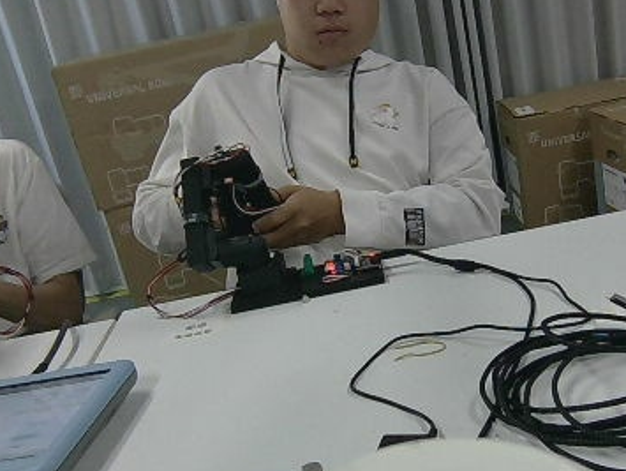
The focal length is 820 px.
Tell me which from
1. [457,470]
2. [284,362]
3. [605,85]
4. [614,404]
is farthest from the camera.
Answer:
[605,85]

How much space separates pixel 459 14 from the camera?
310.7 centimetres

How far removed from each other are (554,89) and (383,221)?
2.179 metres

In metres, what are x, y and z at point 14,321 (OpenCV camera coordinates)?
(-0.424, 0.125, 1.214)

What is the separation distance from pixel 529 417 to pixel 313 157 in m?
0.816

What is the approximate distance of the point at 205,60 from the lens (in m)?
2.779

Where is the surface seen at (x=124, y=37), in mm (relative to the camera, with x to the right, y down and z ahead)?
(-685, -720, 3144)

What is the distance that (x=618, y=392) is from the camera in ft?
2.174

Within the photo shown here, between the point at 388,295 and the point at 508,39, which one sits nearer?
the point at 388,295

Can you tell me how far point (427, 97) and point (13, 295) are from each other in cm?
73.7

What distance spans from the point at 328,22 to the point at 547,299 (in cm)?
66.8

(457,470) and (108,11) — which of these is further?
(108,11)

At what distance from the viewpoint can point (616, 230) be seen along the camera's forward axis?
3.304 ft

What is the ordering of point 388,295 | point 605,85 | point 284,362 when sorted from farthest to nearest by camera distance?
1. point 605,85
2. point 388,295
3. point 284,362

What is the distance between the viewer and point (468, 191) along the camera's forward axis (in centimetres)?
135.6

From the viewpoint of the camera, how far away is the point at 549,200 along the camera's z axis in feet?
9.544

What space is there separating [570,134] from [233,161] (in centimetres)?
200.2

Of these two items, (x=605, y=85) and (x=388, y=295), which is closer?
(x=388, y=295)

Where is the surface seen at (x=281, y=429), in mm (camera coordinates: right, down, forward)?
(-29, 176, 742)

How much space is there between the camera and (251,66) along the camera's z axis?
1.460 meters

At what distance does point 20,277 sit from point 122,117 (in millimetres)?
1620

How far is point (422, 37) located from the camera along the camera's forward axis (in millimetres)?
3137

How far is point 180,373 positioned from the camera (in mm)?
899
